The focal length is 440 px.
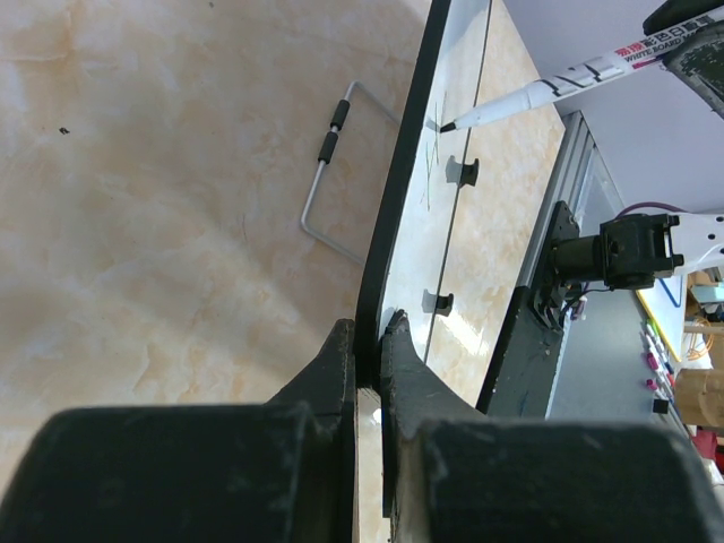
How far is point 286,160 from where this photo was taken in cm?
33.4

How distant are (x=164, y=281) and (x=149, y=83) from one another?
0.12 metres

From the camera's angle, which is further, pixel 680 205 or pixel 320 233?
pixel 680 205

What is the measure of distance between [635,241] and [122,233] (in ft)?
1.73

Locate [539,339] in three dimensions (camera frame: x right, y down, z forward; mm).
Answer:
(224, 88, 575)

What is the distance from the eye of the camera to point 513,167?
1.916 ft

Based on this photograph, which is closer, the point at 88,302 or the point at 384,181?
the point at 88,302

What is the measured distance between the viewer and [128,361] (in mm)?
247

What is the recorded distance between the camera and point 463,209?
49.3 cm

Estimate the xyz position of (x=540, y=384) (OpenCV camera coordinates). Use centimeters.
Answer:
(22.2, 14.4, 56.6)

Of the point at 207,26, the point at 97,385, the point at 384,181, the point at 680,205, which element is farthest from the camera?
the point at 680,205

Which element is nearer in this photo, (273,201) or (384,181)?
(273,201)

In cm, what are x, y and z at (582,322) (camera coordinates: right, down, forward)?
(33.1, 7.9, 68.0)

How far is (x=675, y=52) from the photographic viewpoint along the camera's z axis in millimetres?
155

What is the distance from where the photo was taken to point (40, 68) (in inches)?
9.06

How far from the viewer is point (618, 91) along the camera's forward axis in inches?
28.23

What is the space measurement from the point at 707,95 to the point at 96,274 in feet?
0.96

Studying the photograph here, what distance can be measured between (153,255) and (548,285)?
0.50m

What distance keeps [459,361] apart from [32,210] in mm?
380

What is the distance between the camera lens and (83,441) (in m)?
0.03

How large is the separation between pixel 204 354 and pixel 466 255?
30.9 cm

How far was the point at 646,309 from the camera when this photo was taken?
895 millimetres

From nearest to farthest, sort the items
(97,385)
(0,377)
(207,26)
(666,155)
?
1. (0,377)
2. (97,385)
3. (207,26)
4. (666,155)
